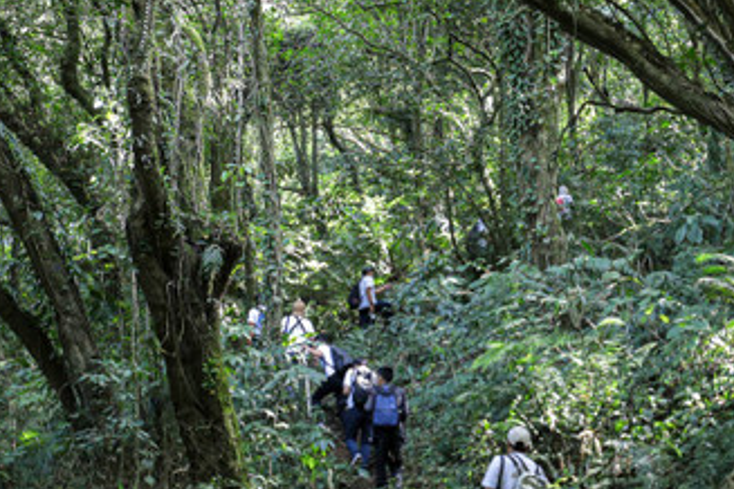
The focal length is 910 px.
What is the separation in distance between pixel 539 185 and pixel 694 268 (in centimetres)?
230

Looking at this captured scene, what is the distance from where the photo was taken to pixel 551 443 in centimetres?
940

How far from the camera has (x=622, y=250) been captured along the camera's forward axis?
12.3 meters

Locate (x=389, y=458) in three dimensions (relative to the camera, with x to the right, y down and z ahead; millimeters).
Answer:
(275, 2508, 10816)

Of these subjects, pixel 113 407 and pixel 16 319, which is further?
pixel 16 319

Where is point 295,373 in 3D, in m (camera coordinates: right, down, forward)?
(-0.69, 1.24, 8.93)

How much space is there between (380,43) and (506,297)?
278 inches

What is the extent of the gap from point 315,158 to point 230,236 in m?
18.1

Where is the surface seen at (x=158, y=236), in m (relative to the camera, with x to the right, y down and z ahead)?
(-1.60, -0.07, 7.12)

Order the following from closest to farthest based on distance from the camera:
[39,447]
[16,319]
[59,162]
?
[39,447] < [16,319] < [59,162]

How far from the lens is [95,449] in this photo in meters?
8.03

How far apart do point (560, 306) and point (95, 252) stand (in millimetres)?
5056

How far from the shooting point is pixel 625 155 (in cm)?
1467

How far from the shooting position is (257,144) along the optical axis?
12809 mm

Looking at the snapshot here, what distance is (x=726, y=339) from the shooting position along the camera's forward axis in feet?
28.3

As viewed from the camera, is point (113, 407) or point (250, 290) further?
point (250, 290)

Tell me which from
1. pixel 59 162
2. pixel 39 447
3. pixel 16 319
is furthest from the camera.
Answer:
pixel 59 162

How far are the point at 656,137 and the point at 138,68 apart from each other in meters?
7.91

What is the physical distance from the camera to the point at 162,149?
25.0 feet

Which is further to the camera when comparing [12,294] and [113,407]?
[12,294]

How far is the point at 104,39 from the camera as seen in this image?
10.6 meters

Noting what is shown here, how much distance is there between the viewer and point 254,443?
8495 millimetres

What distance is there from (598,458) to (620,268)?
128 inches
